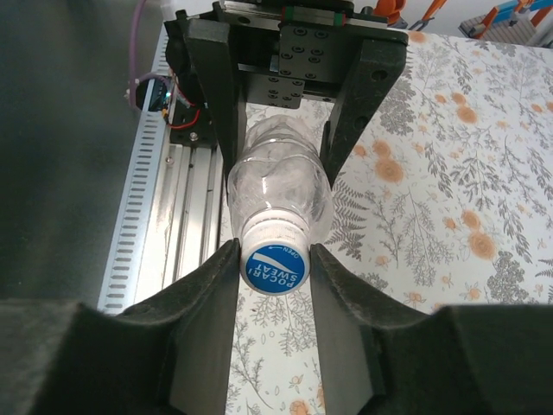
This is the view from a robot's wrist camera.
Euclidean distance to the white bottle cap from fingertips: 1.5 centimeters
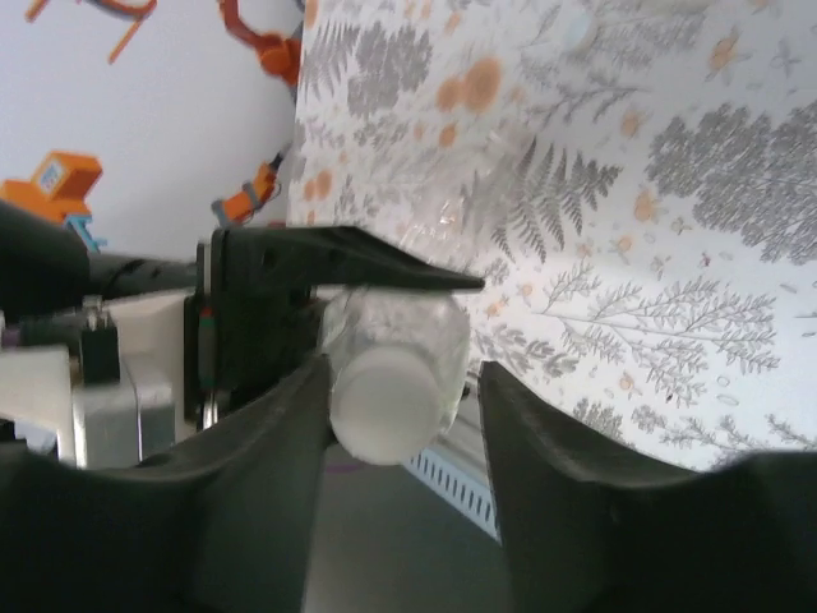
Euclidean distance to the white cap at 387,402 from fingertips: 1.2 centimeters
